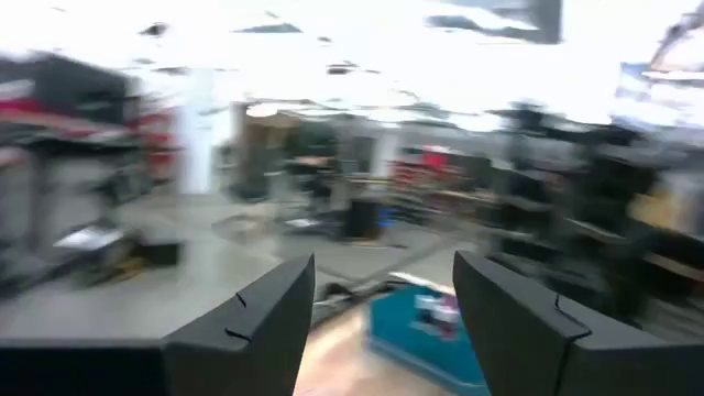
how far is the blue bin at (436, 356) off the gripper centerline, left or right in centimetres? right 10.1 centimetres
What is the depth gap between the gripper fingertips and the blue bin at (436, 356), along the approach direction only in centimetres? 29.3 centimetres
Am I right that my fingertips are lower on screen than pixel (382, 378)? no
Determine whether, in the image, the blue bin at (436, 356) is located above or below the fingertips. below
